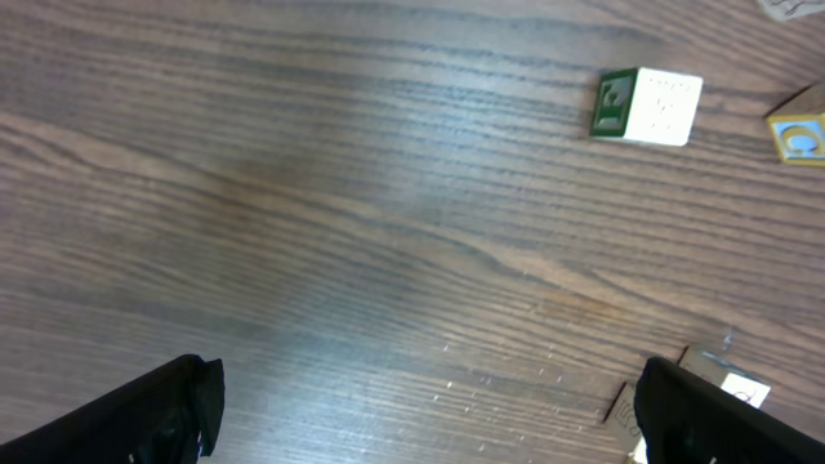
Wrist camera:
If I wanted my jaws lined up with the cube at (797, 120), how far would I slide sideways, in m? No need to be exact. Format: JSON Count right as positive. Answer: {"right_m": 0.19}
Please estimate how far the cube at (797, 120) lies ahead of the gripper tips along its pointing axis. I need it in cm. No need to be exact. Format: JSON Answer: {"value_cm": 14}
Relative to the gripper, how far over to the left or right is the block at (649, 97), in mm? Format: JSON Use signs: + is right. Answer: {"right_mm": 102}
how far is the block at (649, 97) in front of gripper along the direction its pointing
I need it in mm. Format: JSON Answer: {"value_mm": 115}
